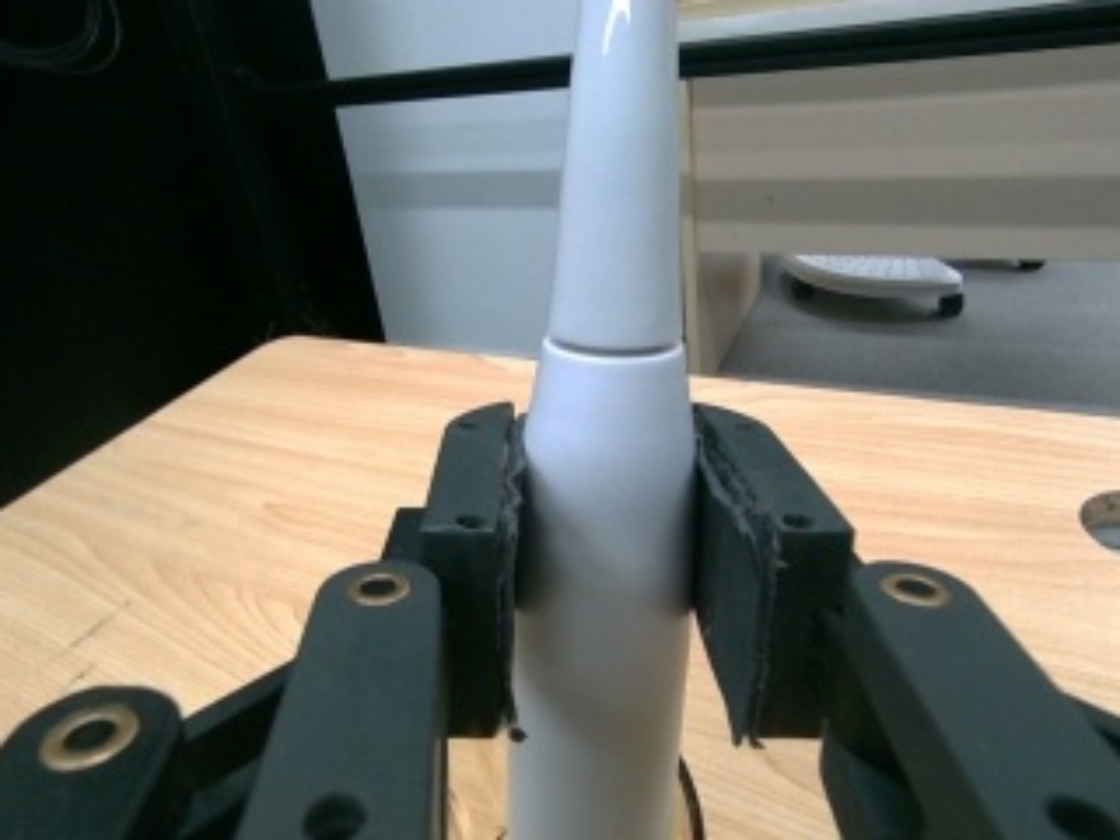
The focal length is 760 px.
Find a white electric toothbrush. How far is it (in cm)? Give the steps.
Location: (610, 439)
Endpoints: (531, 417), (692, 423)
Size in pixels = sqrt((692 - 531)^2 + (423 - 417)^2) = 161 px
Actual size: about 2.0 cm
Distance from the camera = focal length * actual size / size in pixels = 760 * 2.0 / 161 = 9.4 cm
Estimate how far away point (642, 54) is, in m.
0.084
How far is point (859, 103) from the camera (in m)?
1.156
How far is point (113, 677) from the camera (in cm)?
30.9
